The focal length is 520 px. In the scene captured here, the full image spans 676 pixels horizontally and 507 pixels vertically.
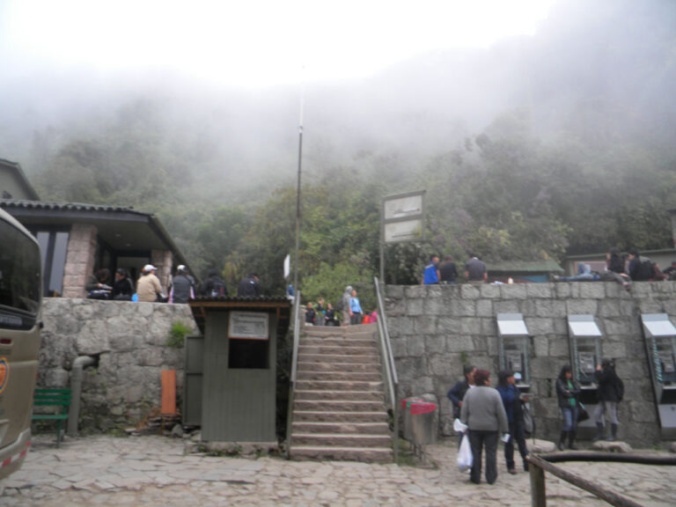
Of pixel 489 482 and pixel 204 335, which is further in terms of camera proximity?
pixel 204 335

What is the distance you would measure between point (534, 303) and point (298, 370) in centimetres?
504

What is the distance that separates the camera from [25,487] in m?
5.53

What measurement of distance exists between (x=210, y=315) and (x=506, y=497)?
16.3 ft

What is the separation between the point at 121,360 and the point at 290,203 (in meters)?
22.7

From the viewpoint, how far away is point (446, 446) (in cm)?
952

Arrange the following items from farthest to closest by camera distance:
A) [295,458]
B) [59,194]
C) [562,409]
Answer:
[59,194] → [562,409] → [295,458]

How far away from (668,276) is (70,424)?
13.4 m

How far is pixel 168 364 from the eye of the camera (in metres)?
9.58

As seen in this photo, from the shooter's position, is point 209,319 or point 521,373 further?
point 521,373

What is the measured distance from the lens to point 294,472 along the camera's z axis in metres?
6.79

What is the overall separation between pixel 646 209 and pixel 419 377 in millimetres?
35075

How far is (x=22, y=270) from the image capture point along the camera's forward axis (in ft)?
15.8

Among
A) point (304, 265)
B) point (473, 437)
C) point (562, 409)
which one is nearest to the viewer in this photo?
point (473, 437)

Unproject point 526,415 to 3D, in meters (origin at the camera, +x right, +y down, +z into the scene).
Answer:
(2.64, 2.27, 7.23)

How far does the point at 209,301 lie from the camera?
7891mm

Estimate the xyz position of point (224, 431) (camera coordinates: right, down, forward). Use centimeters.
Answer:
(-172, 271, 788)

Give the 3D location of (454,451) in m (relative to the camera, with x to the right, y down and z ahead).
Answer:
(2.04, 3.47, 9.04)

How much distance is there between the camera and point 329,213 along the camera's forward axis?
123ft

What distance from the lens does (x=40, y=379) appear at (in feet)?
30.4

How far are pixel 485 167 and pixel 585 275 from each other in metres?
32.9

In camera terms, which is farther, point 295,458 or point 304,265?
point 304,265

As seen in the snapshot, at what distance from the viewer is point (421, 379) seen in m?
10.3
